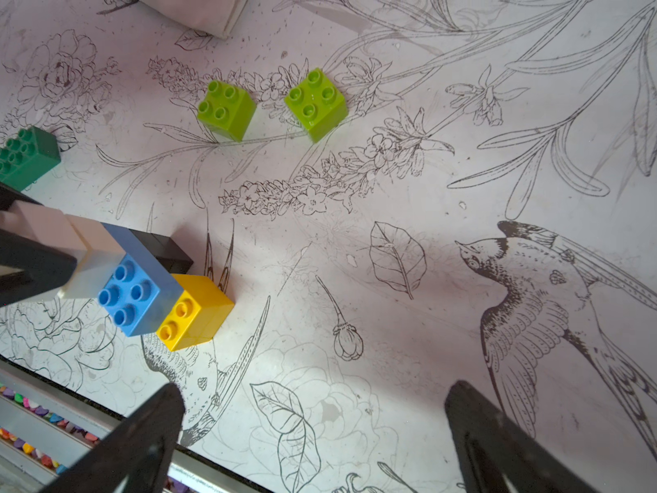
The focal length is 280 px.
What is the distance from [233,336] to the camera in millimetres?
196

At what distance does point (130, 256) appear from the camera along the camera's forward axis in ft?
0.505

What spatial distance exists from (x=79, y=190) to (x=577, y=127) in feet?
1.268

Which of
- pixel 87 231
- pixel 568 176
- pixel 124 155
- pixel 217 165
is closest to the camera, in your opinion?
pixel 87 231

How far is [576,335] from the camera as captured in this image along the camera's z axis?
0.157 m

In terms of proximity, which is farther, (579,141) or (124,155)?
(124,155)

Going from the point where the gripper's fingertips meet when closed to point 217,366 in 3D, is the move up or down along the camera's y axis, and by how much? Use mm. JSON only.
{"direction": "down", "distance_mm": 31}

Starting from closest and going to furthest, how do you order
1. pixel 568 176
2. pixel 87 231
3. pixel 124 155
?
1. pixel 87 231
2. pixel 568 176
3. pixel 124 155

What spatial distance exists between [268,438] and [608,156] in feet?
0.846

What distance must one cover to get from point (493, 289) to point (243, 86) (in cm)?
22.7

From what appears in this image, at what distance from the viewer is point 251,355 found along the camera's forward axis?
0.629 ft

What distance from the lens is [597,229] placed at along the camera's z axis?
161 mm

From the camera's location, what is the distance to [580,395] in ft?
0.502

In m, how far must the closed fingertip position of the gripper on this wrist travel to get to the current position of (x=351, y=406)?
0.092

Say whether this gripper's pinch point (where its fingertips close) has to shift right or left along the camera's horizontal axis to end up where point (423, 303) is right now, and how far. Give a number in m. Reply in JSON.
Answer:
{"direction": "right", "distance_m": 0.062}

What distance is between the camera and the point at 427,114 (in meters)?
0.188

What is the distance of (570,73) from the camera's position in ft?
0.568

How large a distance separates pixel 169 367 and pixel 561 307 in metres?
0.257

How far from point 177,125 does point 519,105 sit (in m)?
0.255

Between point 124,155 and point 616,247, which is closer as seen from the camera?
point 616,247

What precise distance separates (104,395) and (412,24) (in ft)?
1.148

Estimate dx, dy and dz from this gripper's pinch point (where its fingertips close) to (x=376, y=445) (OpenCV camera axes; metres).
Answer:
(0.033, 0.062, 0.073)

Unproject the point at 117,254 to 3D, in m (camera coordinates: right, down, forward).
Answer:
(-0.118, 0.004, 0.148)

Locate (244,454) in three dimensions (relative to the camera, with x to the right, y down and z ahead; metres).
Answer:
(-0.057, 0.129, 0.184)

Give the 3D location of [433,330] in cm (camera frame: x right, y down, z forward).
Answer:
(6.2, 4.6, 17.1)

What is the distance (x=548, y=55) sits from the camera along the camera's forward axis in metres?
0.177

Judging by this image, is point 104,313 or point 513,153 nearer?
point 513,153
